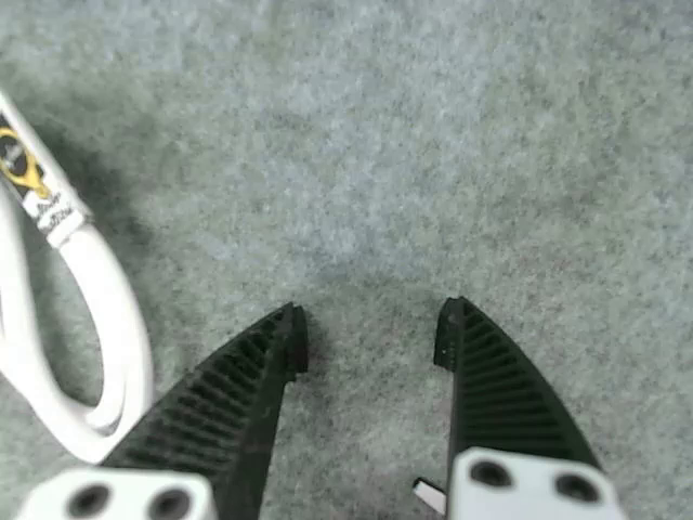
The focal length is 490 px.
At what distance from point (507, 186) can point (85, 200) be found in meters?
0.11

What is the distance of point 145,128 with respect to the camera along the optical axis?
123 millimetres

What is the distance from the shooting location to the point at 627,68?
0.13 m

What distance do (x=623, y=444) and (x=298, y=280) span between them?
10.8cm

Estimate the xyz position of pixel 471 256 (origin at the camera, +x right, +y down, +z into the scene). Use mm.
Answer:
(36, 0, 134)

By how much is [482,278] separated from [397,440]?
0.167 feet

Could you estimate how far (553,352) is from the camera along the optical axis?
14.0 centimetres

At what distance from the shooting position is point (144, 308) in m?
0.13

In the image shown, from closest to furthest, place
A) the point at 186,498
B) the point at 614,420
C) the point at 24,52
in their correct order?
the point at 186,498
the point at 24,52
the point at 614,420

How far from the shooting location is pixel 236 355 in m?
0.11

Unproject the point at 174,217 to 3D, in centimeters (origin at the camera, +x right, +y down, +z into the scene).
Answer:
(-4.2, -1.0, 12.6)

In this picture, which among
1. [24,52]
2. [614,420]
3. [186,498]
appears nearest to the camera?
[186,498]

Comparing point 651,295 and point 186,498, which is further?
point 651,295

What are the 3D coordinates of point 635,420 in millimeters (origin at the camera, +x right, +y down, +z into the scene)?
(86, 48, 145)

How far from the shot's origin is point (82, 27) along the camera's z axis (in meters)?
0.12

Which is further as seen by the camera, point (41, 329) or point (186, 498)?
point (41, 329)

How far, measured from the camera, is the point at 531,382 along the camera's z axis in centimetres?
9.2

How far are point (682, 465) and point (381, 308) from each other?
10.6 cm

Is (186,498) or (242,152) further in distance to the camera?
(242,152)

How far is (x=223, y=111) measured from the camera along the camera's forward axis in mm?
123

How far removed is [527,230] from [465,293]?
0.02 meters

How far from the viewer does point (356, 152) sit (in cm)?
12.7

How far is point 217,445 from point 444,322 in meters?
0.06
